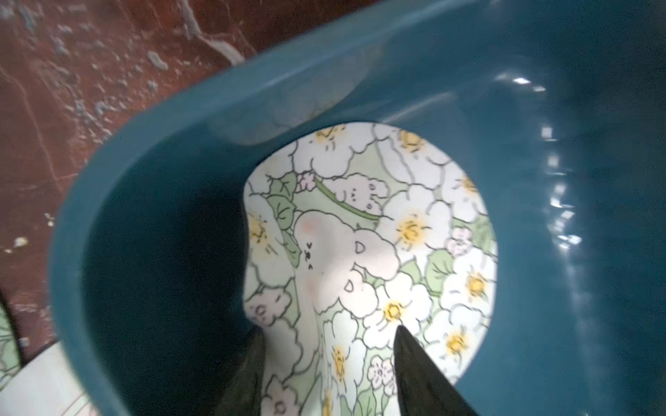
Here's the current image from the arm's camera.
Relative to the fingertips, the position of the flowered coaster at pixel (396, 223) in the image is higher.
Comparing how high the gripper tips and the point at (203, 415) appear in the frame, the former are higher.
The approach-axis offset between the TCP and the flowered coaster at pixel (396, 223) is 5.5 centimeters.
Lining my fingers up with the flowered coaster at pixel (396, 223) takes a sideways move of 3.9 centimeters right.
